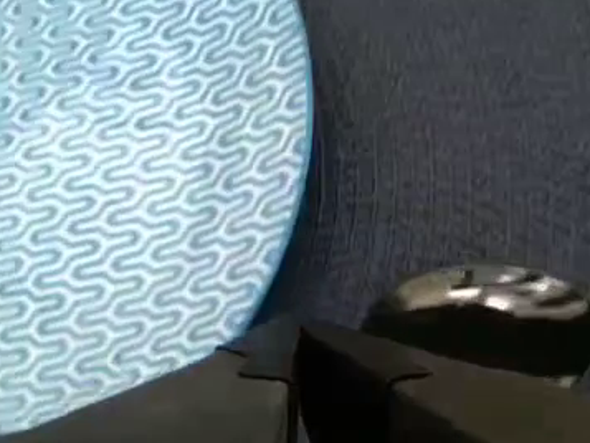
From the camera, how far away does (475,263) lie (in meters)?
0.151

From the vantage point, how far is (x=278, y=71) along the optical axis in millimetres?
155

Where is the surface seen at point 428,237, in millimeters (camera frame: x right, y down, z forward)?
(38, 5, 156)

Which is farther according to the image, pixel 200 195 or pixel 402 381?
pixel 200 195

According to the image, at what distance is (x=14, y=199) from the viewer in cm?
16.4

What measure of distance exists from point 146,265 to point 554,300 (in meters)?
0.107

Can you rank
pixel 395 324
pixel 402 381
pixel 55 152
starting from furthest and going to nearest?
pixel 55 152, pixel 395 324, pixel 402 381

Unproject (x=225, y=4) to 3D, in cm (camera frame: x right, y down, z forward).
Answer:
(-2.1, -6.6, 16.6)

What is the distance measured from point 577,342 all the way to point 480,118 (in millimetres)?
69

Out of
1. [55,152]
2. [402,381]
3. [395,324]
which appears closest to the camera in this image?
[402,381]

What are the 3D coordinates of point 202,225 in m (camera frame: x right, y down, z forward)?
(-0.026, 0.001, 0.149)

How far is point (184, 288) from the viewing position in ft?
0.474

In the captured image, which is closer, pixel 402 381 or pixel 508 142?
pixel 402 381

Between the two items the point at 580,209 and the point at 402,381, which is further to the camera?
the point at 580,209

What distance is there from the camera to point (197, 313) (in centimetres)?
14.1

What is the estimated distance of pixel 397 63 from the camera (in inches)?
6.86

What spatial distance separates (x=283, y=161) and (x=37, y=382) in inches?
3.62

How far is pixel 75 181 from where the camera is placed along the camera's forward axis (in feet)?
0.535

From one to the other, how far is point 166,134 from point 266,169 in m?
0.037

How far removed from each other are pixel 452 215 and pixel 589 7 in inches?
2.99

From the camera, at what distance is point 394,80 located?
0.566 ft

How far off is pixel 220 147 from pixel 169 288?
43 millimetres

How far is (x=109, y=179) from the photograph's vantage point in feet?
0.530
